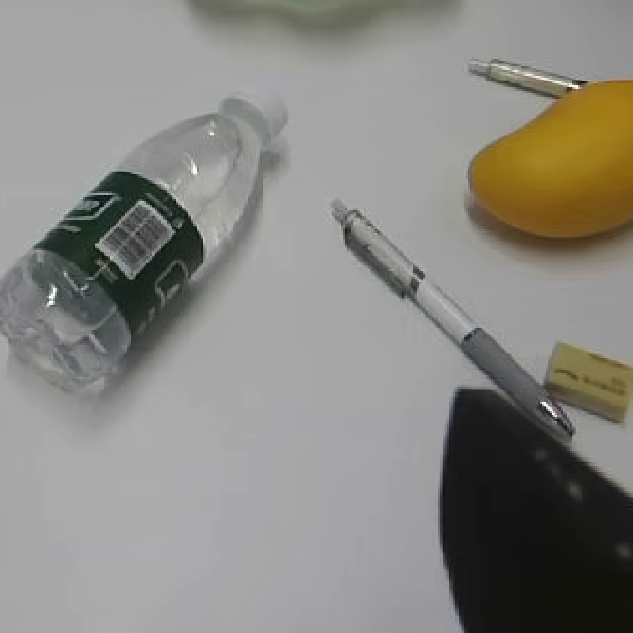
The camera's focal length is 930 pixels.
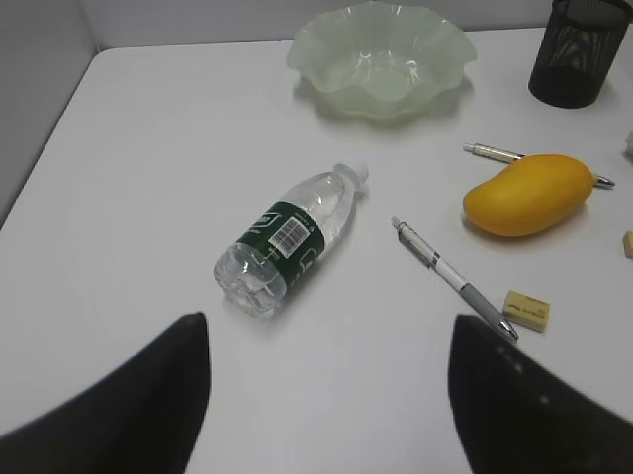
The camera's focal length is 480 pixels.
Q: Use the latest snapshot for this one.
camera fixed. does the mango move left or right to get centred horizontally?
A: left
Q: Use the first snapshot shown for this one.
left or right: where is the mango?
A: right
